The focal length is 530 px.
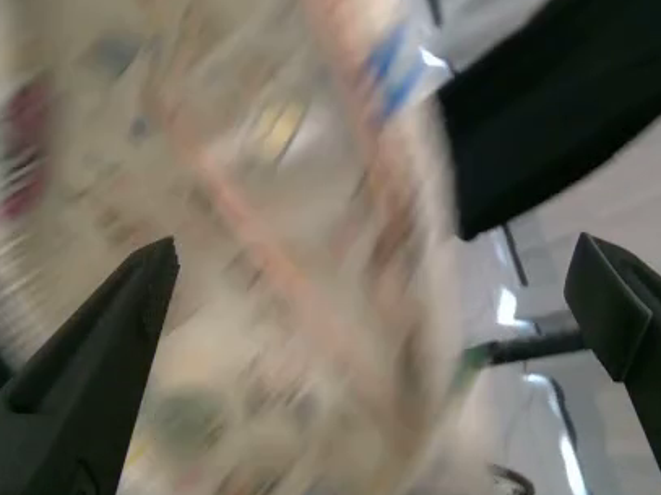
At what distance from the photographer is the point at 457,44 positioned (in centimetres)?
152.1

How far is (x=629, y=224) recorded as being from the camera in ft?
4.046

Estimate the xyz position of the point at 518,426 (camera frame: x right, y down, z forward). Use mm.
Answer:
(482, 459, 1327)

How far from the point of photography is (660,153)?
1155 millimetres

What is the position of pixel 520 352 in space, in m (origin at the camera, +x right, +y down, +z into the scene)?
(0.250, 0.140, 0.687)

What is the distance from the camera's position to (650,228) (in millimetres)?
1179

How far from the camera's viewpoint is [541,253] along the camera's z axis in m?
1.428

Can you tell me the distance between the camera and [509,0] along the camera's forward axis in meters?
1.386

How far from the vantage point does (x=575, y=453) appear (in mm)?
1364

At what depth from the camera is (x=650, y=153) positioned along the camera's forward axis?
117.3 cm

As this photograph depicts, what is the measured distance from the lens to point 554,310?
132.8 cm

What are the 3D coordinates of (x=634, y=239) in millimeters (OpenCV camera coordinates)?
(707, -19, 1215)
